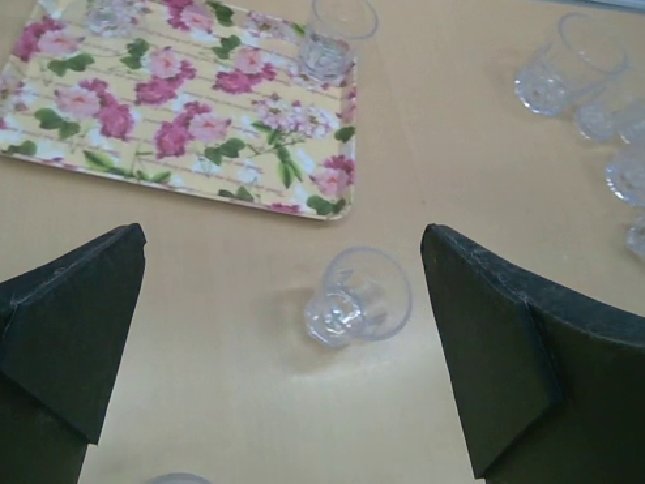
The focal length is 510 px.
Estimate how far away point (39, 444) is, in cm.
9.2
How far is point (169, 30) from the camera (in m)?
0.481
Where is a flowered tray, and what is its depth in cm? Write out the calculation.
Location: (189, 99)
Endpoints: (11, 53), (354, 130)
Size in the image = √((354 − 11)² + (130 − 53)²) = 352 px
True size ≈ 29.6 cm
Depth = focal length × true size ÷ size in the image = 510 × 29.6 ÷ 352 = 42.9 cm
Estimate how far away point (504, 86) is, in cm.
59.3
